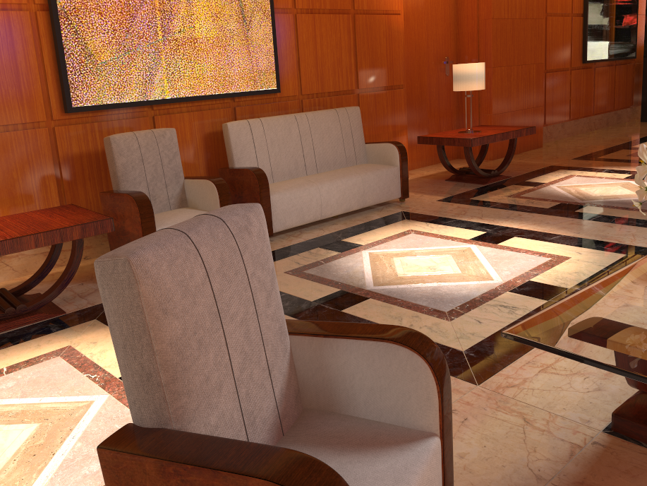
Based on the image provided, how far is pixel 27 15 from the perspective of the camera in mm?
4201

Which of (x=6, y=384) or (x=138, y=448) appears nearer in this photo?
(x=138, y=448)

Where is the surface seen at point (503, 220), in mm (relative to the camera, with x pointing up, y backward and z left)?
(184, -5164, -1480)

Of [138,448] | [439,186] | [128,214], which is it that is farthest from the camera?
[439,186]

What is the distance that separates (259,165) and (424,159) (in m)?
3.32

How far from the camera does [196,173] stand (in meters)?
5.32

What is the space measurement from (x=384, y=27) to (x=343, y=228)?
2.63m

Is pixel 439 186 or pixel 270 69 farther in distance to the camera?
pixel 439 186

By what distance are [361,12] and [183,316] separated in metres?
5.68

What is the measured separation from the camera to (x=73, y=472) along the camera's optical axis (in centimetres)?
221

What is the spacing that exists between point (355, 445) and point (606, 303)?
1.04 m

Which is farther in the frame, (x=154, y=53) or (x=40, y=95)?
(x=154, y=53)

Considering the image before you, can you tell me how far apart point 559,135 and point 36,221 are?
27.0ft

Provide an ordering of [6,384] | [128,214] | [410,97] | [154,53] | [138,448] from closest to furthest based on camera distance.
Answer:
[138,448]
[6,384]
[128,214]
[154,53]
[410,97]

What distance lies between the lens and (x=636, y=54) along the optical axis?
11239 mm

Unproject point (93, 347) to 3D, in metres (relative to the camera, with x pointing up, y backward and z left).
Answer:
(-0.54, -3.22, 1.18)

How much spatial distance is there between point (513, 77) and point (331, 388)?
24.3 ft

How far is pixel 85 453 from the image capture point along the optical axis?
232 cm

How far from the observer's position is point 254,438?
1.56 metres

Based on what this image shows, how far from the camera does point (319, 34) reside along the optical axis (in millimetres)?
6027

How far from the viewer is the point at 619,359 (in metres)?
1.72

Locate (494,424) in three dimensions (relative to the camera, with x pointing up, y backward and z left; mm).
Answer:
(-662, -2338, -628)

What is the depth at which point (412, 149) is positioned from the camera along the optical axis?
7.85 m
